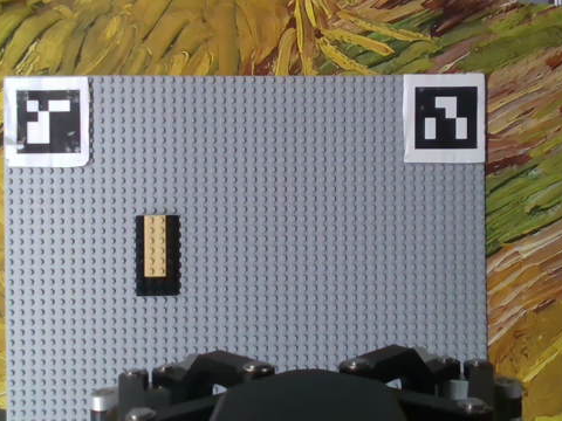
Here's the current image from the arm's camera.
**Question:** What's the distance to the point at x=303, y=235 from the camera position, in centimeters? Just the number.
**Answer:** 42.2

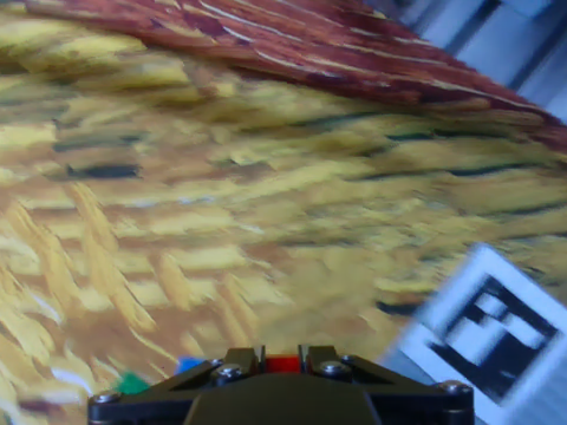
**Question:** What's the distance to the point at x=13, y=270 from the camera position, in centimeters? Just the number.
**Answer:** 30.9

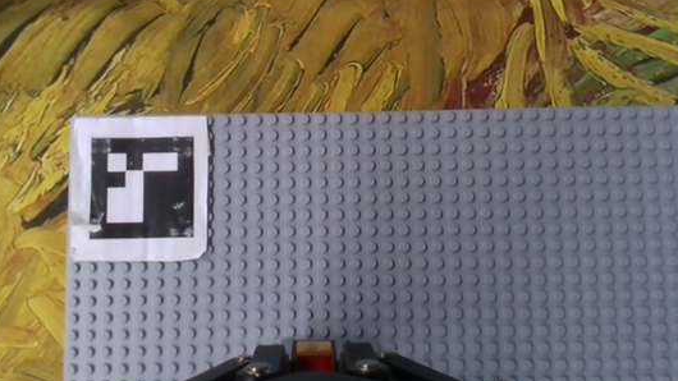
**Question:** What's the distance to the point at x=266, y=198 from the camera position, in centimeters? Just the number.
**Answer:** 25.2

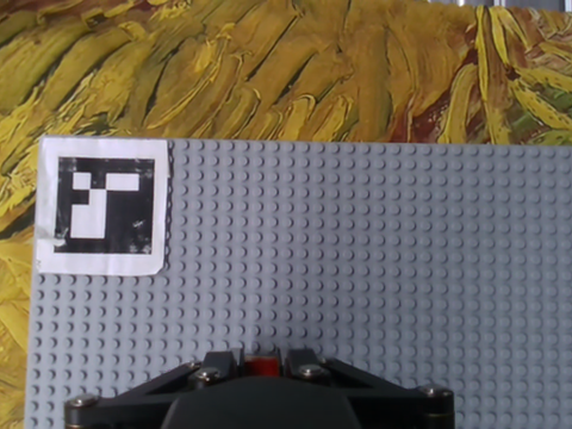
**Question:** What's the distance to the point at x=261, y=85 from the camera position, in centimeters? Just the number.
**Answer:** 28.6

